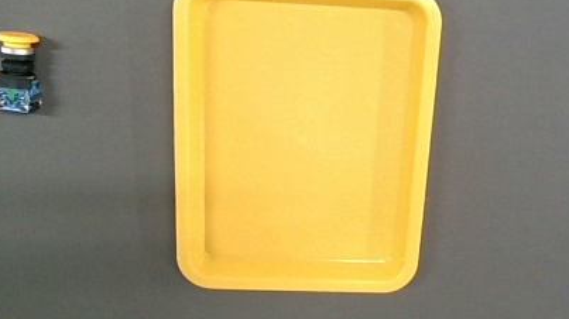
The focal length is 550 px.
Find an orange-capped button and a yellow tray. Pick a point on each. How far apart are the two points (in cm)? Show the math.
Orange-capped button: at (16, 74), depth ~ 54.8 cm
Yellow tray: at (191, 136), depth ~ 56.7 cm
Offset in the image plane ~ 18.4 cm
Depth offset = 56.7 - 54.8 = 1.9 cm
Total distance = sqrt(offset in the image plane**2 + depth offset**2) = sqrt(18.4**2 + 1.9**2) = 18.5 cm
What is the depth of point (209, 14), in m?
0.557
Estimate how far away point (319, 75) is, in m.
0.581
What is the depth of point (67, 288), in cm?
62.8
